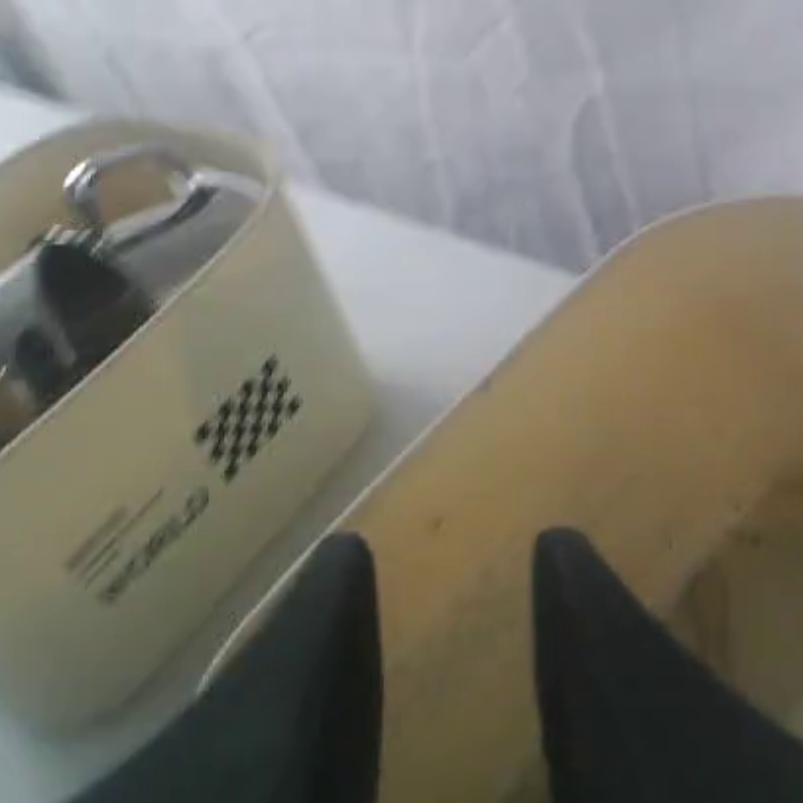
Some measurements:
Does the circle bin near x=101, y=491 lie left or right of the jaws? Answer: Left, no doubt.
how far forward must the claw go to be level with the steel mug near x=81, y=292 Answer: Approximately 28.0cm.
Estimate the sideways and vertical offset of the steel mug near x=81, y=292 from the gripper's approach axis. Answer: To center the steel mug near x=81, y=292 on the tool axis, the gripper moves 13.8cm to the left and 4.5cm down.
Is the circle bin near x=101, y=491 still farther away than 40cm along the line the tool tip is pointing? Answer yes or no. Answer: No
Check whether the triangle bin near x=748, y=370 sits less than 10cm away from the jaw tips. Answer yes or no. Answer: No
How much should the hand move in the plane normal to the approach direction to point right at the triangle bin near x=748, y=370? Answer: Move 11.5cm to the right and 5.5cm down.
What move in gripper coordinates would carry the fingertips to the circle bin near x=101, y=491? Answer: Go 11.3cm to the left, 9.5cm down and 20.5cm forward.
